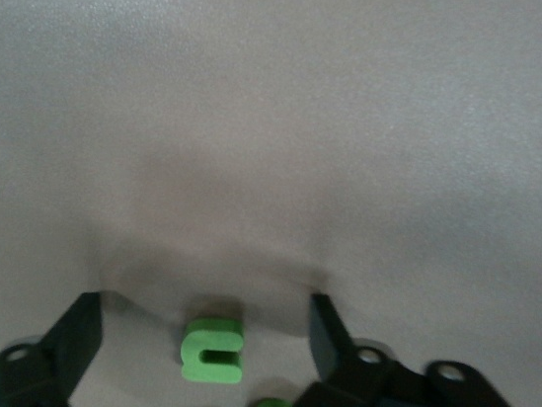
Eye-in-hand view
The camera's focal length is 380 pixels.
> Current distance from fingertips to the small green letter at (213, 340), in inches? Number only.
0.8
